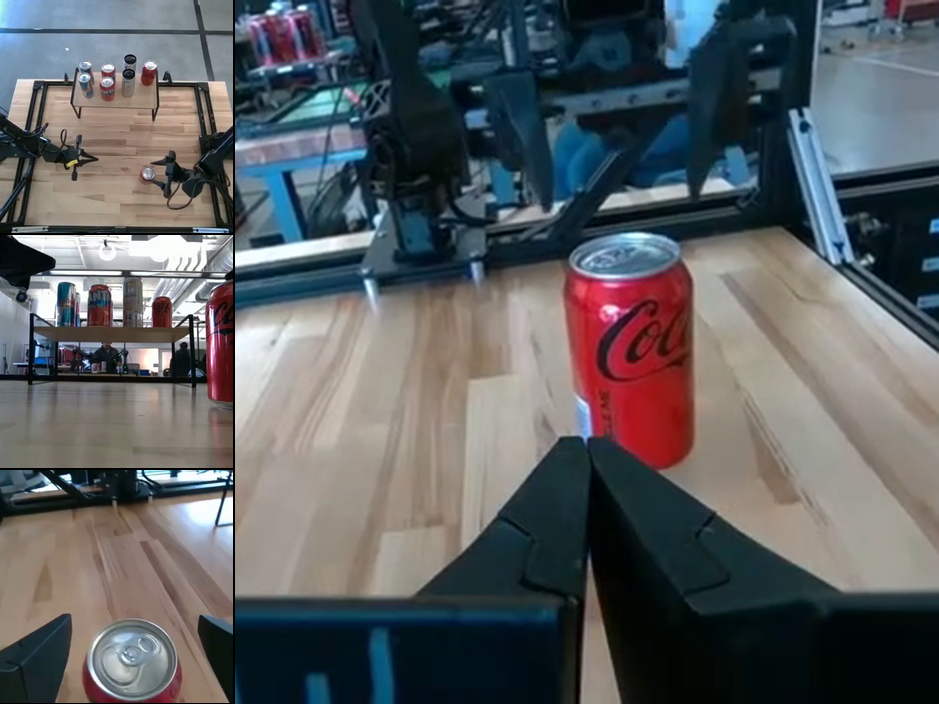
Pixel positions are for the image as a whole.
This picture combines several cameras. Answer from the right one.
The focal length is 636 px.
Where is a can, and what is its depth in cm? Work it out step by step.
Position in the image: (631, 376)
Edges: (570, 351), (693, 351)
Apparent size = 693 - 570 = 123 px
Actual size ≈ 6.3 cm
Depth = focal length · actual size / apparent size = 636 · 6.3 / 123 = 32.6 cm
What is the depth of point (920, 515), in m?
0.304
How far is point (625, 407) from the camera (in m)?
0.326
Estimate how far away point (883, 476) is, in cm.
32.9
